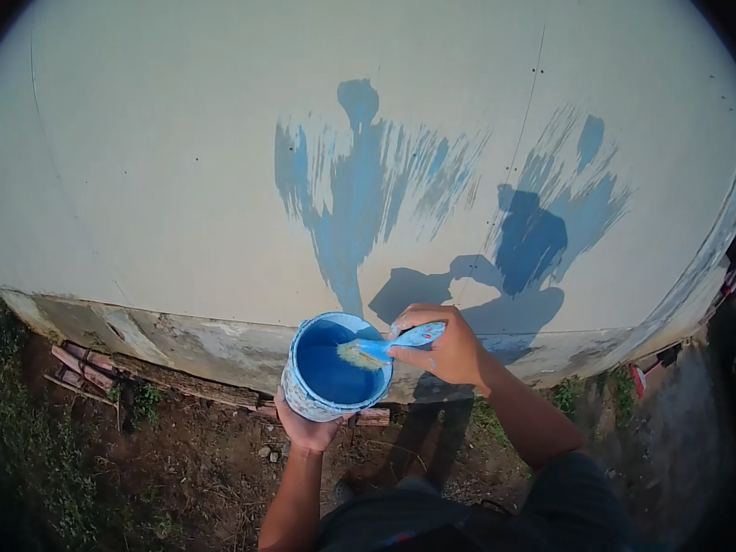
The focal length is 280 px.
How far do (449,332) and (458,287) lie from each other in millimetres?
461

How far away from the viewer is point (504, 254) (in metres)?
0.666

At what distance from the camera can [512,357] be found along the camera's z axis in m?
1.035

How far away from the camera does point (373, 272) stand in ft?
2.361

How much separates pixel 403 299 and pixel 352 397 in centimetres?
36.0

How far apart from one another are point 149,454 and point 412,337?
1830 mm

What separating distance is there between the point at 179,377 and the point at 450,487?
1599mm

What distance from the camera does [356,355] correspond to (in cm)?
41.4

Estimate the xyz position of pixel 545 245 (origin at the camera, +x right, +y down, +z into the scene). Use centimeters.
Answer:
(46.4, -8.2, 63.4)

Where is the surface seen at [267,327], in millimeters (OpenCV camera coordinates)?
(-341, 175, 908)

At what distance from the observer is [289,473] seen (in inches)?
15.28

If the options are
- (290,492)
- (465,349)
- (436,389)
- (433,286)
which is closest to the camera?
(465,349)

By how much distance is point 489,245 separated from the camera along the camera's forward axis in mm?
647

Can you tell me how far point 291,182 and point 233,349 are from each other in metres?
0.784

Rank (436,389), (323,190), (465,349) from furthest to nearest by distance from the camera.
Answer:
(436,389)
(323,190)
(465,349)

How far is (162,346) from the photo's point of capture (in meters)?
1.084

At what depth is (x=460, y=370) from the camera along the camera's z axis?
1.032 feet

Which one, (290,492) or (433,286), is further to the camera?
(433,286)

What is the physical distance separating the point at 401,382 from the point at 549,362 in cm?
75.1

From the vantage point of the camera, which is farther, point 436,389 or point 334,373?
point 436,389

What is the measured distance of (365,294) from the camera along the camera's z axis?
0.771 metres

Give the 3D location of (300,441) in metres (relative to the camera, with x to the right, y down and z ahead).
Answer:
(-0.120, 0.296, 0.435)

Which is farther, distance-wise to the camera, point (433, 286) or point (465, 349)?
point (433, 286)
